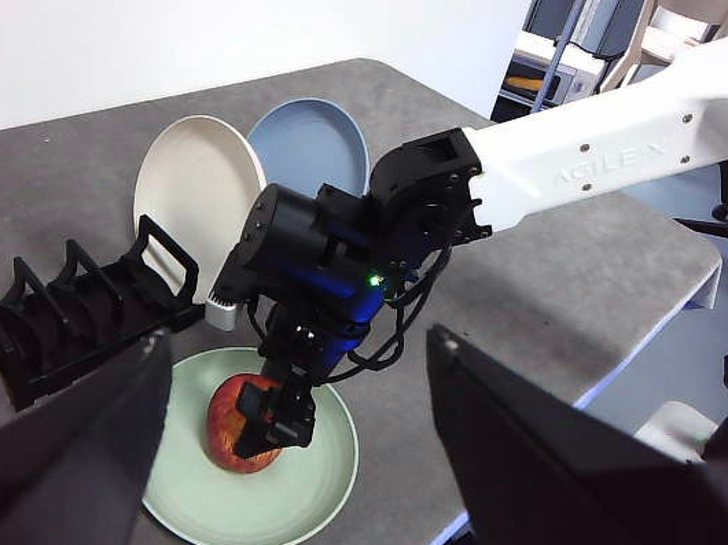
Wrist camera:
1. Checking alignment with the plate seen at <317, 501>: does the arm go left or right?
Right.
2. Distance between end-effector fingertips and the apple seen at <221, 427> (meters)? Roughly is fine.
0.41m.
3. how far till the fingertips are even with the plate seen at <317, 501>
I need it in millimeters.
292mm.
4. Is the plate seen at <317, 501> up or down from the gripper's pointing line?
Down.
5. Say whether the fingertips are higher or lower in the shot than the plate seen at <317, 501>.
Higher.
